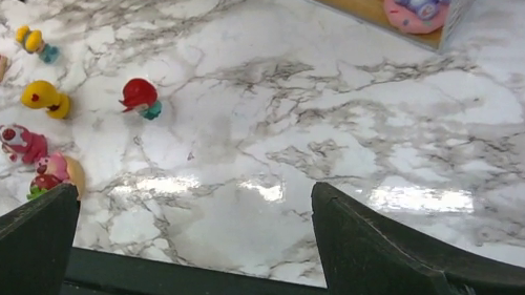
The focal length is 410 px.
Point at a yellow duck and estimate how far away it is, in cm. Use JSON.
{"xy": [40, 93], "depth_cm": 46.5}
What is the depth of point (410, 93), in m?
0.375
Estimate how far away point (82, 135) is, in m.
0.490
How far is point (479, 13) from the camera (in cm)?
37.4
